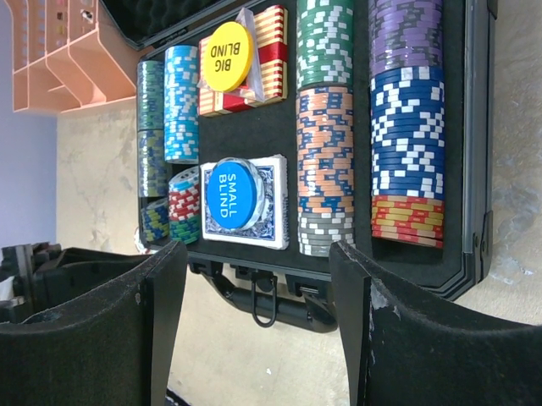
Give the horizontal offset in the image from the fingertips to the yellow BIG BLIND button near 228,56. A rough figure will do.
left by 1 in
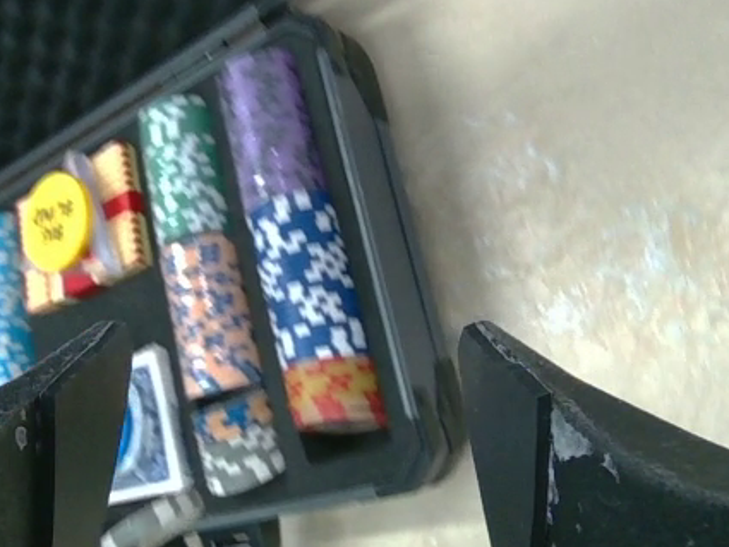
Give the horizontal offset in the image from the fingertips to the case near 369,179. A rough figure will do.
right by 1 in
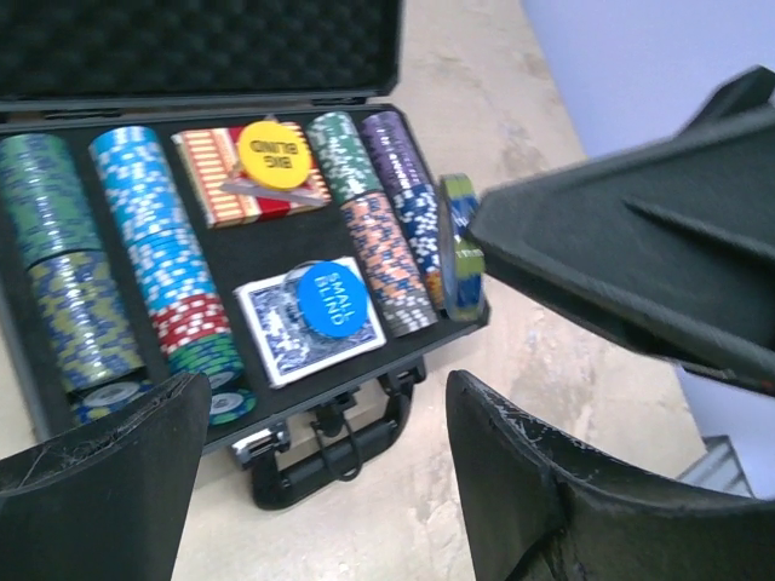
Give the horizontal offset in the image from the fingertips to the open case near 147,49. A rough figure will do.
left by 5 in
